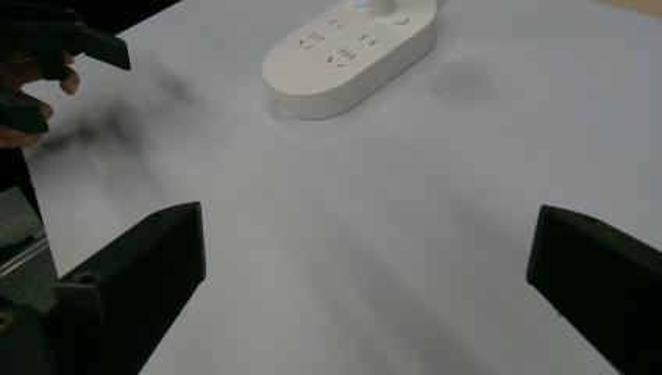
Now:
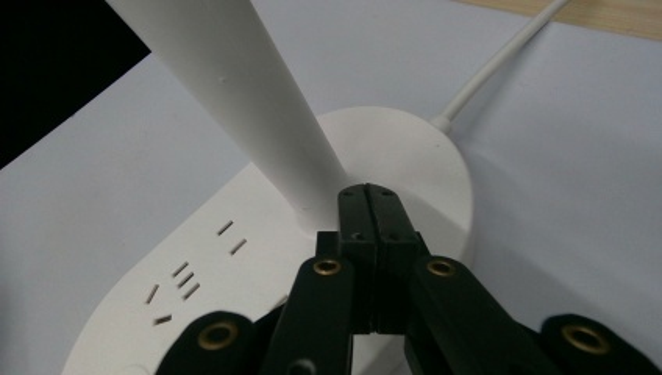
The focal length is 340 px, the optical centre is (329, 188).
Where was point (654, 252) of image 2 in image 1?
[495, 36]
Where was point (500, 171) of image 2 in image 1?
[448, 18]
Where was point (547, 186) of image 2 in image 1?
[465, 21]
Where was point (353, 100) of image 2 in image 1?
out of view
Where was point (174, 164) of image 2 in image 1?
[275, 21]
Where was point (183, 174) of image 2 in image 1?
[283, 24]
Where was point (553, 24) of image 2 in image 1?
out of view
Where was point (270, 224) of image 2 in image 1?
[355, 18]
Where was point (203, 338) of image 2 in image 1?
on the gripper
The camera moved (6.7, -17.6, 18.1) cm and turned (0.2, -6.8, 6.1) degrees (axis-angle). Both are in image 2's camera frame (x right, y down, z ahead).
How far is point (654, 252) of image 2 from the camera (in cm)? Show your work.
In image 1: (495, 36)
Lens distortion: small
With the camera's turn undone = (495, 36) rotated by (-0.2, 6.8, -6.1) degrees = (529, 7)
Disparity in y = 7 − 252 = -245 px
Pixels from centre = 7 − 188 = -181 px
Depth = (focal length × move down − pixels from centre × move ahead) ÷ disparity = (340 × (-17.6) − (-181) × 18.1) ÷ (-245) = (-5984 − (-3276.1)) ÷ (-245) = -2707.9 ÷ (-245) = 11.1 cm
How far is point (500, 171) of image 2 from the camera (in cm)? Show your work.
In image 1: (448, 18)
Lens distortion: small
With the camera's turn undone = (448, 18) rotated by (-0.2, 6.8, -6.1) degrees = (475, -3)
Disparity in y = -3 − 171 = -174 px
Pixels from centre = -3 − 188 = -191 px
Depth = (focal length × move down − pixels from centre × move ahead) ÷ disparity = (340 × (-17.6) − (-191) × 18.1) ÷ (-174) = (-5984 − (-3457.1)) ÷ (-174) = -2526.9 ÷ (-174) = 14.5 cm
